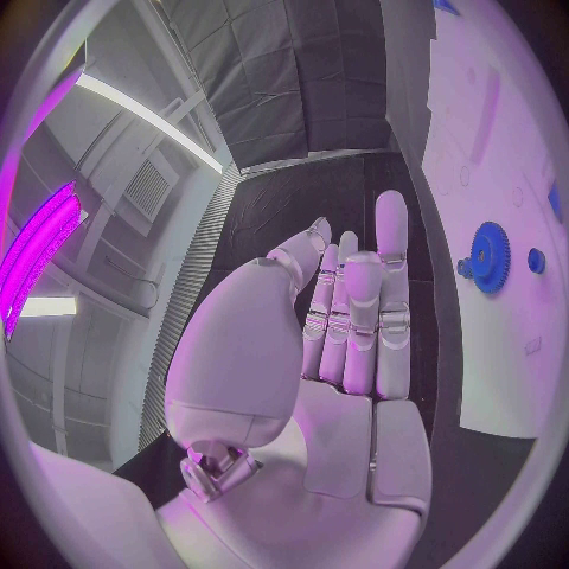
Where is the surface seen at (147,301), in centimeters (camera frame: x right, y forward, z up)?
(-166.7, 148.8, -15.1)

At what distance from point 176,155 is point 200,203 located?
0.800 metres

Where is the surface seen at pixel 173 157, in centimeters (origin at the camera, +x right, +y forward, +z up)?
(-153.3, 158.0, 138.8)

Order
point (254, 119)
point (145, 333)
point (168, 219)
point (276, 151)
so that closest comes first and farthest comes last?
point (254, 119) < point (276, 151) < point (145, 333) < point (168, 219)

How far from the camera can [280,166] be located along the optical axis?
3.719ft

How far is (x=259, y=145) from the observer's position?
3.420ft

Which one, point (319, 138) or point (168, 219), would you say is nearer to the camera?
point (319, 138)

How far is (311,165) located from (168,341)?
171.8 centimetres

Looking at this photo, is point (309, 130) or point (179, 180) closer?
point (309, 130)

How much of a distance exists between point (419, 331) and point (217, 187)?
79.94 inches

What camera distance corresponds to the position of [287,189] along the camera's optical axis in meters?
1.023

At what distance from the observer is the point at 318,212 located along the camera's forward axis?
85.6cm

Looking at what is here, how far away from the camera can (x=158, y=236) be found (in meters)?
1.620

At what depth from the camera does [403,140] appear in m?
0.296

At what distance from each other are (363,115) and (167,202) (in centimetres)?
229.0

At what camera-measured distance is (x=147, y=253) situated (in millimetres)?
1554

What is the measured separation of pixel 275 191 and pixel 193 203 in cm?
129.6

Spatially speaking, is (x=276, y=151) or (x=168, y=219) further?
(x=168, y=219)

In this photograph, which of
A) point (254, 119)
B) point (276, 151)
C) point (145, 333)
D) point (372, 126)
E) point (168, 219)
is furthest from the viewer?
point (168, 219)

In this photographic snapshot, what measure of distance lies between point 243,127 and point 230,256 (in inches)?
30.70

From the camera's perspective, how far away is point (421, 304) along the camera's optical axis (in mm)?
561

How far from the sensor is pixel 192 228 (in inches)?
62.32

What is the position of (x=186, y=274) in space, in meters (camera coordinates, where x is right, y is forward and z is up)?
(-0.993, 1.405, 0.090)
